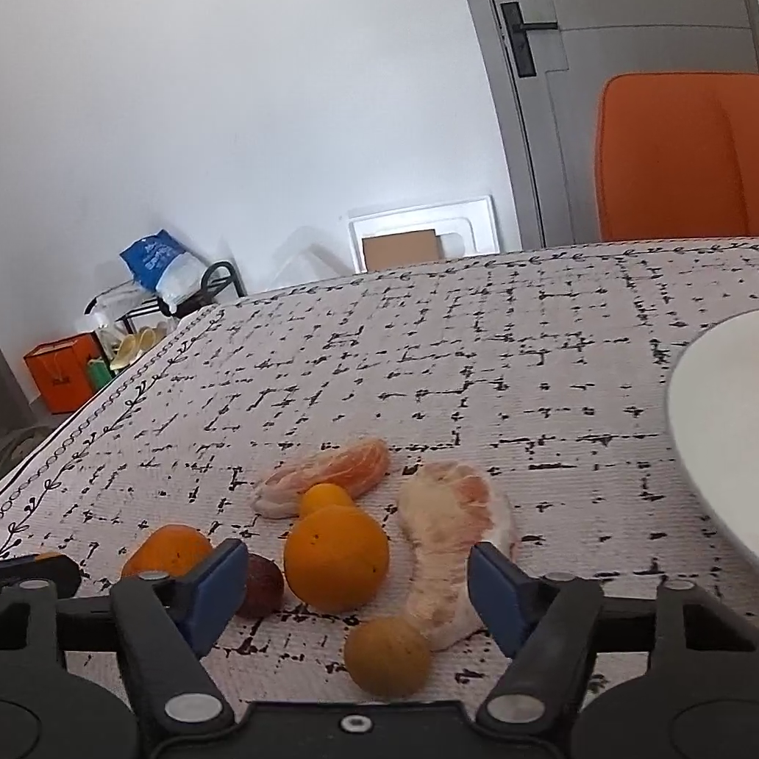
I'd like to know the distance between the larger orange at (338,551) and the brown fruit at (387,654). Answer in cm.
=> 4.3 centimeters
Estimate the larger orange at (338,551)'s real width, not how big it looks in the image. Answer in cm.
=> 3.8 centimeters
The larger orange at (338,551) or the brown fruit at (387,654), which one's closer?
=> The brown fruit
